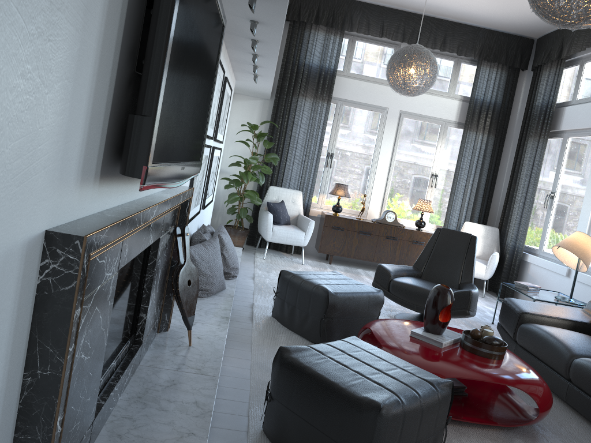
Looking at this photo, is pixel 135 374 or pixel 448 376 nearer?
pixel 135 374

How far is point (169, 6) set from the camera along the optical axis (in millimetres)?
1234

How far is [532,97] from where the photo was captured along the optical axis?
6.42 metres

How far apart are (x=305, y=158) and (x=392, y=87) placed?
167 centimetres

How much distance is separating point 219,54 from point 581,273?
4371 millimetres

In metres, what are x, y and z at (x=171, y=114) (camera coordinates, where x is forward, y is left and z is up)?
(1.46, 0.35, 0.25)

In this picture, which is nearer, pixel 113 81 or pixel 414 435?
pixel 113 81

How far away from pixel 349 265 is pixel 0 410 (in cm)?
573

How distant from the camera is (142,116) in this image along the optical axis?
1.25 metres

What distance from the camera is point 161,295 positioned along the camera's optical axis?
99.8 inches

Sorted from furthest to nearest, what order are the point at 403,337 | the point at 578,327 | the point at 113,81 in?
the point at 578,327, the point at 403,337, the point at 113,81

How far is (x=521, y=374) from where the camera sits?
2639mm

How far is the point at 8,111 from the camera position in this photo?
0.77 meters

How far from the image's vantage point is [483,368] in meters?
2.60

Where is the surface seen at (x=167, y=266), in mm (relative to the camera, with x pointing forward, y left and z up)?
(2557, 639, -329)

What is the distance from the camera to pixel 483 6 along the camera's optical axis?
19.2 ft

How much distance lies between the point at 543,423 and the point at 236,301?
222 cm

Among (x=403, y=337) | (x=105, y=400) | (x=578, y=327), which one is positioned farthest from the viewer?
(x=578, y=327)

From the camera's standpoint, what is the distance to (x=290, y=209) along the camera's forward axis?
21.0 ft

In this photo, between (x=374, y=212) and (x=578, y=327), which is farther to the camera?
(x=374, y=212)

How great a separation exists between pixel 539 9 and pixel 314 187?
442cm

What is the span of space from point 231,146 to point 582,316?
435 centimetres

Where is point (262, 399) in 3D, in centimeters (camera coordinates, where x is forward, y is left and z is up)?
(245, 16, -95)
